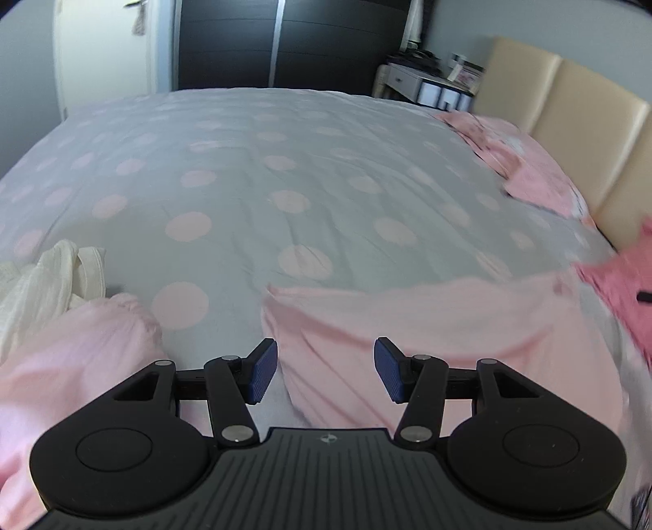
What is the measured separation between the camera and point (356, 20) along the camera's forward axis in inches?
59.66

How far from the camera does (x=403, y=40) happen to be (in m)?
1.649

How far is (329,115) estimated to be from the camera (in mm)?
872

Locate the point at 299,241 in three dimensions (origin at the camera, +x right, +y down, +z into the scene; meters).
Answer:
(-0.041, -0.043, 0.432)

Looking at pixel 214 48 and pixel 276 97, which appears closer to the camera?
pixel 276 97

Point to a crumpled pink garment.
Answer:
(69, 359)

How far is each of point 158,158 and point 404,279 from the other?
1.774 ft

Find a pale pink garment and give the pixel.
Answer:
(428, 326)

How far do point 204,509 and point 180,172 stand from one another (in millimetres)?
594

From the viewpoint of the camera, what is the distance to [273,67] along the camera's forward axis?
1.672 m

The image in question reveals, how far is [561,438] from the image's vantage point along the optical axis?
47 millimetres

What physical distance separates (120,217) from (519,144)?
3.995ft

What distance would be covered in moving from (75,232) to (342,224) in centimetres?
44.3

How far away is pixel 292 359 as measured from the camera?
298 mm

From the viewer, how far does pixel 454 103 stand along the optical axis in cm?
135.8

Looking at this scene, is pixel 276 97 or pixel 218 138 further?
pixel 276 97

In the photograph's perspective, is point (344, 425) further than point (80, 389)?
Yes

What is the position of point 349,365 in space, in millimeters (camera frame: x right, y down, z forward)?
(20, 94, 297)

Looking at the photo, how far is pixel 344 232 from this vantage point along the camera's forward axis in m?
0.465

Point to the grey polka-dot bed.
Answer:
[285,171]
